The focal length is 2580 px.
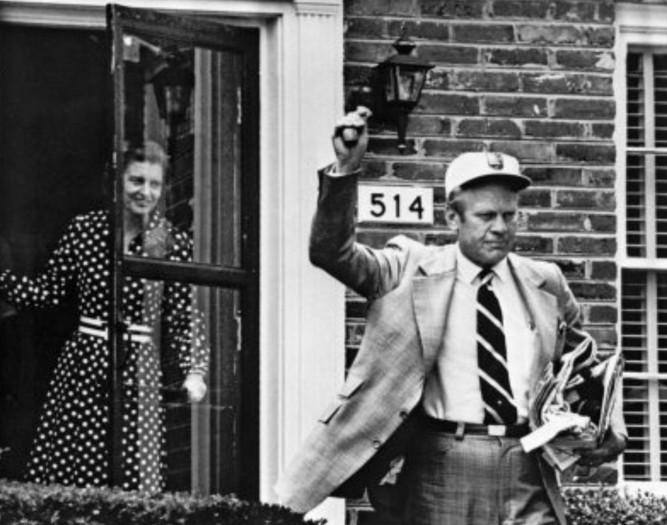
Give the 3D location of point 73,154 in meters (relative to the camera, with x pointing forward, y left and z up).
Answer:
(11.66, 1.17, 0.49)

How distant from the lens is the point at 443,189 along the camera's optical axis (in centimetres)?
1051

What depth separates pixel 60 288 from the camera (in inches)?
427

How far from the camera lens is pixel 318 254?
8469 millimetres

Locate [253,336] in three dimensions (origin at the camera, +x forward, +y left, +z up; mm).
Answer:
(10477, 326, -300)

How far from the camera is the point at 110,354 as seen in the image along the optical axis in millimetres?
9812

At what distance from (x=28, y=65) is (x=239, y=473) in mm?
2102

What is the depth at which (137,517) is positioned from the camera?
8906mm

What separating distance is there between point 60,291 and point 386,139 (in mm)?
1536

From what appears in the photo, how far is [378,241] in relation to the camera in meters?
10.5

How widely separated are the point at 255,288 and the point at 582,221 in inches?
55.1

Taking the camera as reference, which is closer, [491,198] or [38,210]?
[491,198]

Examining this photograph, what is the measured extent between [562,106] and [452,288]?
2017 mm

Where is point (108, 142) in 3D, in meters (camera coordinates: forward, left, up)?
(9.87, 0.86, 0.46)

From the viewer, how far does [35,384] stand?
11.3 m

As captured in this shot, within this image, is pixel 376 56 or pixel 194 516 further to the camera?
pixel 376 56

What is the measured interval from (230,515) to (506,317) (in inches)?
46.5

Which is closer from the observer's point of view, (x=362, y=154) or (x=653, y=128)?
(x=362, y=154)

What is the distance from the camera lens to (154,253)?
33.2ft

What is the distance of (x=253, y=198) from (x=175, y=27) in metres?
0.79

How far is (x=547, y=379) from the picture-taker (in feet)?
28.9
